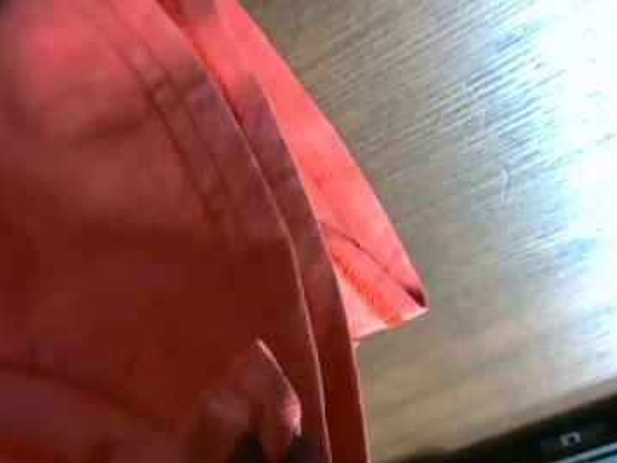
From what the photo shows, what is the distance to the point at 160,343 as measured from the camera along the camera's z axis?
0.198m

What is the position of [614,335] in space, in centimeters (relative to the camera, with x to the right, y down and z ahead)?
(13.9, 4.7, 26.3)

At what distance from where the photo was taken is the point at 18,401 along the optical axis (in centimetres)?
21.3

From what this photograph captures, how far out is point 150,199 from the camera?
0.180 metres

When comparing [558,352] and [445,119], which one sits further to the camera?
[558,352]

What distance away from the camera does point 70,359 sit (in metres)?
0.207

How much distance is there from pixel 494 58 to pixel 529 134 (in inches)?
1.26

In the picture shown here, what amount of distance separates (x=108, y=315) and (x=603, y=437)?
25.4cm

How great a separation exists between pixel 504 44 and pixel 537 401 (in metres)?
0.197

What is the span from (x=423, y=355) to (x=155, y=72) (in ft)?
0.569

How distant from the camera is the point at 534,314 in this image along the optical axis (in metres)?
0.250

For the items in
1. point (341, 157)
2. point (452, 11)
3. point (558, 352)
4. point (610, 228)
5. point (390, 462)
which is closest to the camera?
point (452, 11)

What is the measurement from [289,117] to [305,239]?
37 mm

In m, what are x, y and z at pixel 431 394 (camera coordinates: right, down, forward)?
(0.061, 0.081, 0.281)

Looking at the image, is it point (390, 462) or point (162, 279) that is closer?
point (162, 279)

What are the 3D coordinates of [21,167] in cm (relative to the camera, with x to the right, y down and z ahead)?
(-9.2, -2.0, 17.6)

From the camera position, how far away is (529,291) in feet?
0.785

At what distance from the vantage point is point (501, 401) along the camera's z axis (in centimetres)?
29.1

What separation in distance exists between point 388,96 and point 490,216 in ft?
0.214

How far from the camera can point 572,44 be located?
0.173 metres

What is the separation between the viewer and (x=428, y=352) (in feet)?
0.851

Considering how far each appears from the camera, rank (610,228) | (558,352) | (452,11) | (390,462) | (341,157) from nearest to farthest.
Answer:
1. (452,11)
2. (341,157)
3. (610,228)
4. (558,352)
5. (390,462)

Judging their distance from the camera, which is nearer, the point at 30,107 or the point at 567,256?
the point at 30,107
